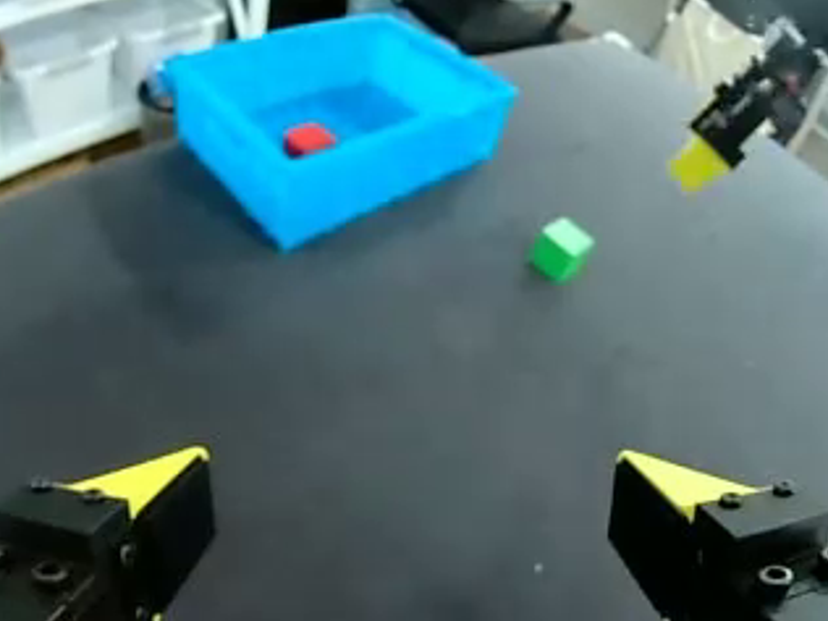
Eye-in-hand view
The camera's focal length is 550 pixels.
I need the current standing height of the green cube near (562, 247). 29 mm.
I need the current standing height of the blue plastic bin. 71 mm.
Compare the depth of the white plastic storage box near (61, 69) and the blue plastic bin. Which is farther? The white plastic storage box.
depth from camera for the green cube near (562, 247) 373 mm.
